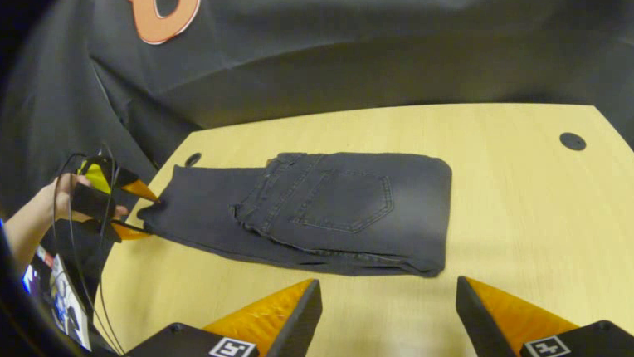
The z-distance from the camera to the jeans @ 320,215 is 30.3 centimetres.
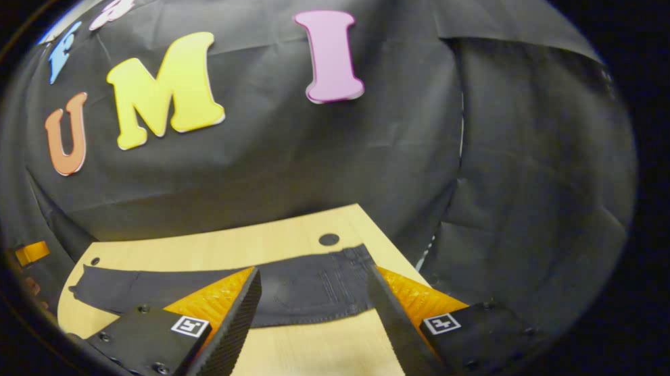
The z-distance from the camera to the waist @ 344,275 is 39.6 centimetres.
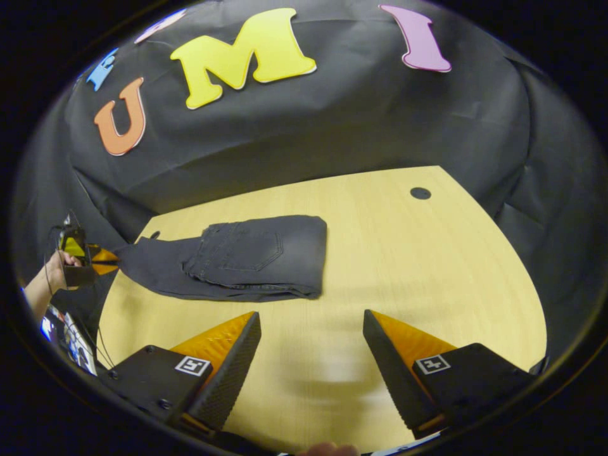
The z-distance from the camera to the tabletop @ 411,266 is 27.5 centimetres.
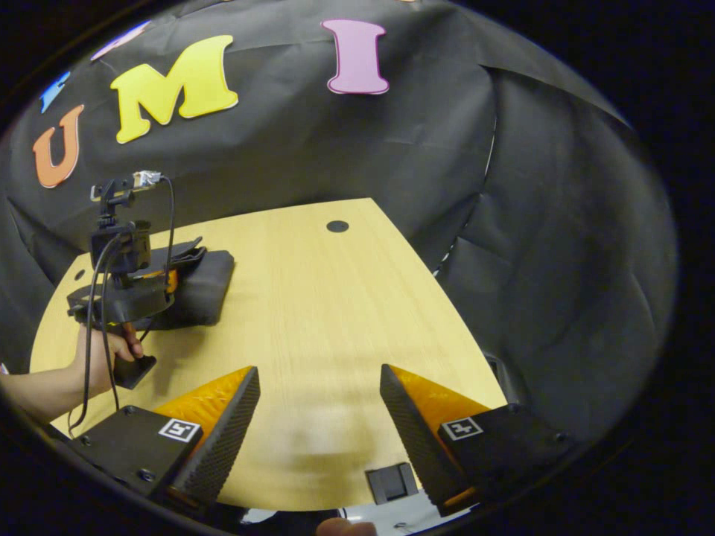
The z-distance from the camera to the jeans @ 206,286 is 32.3 centimetres.
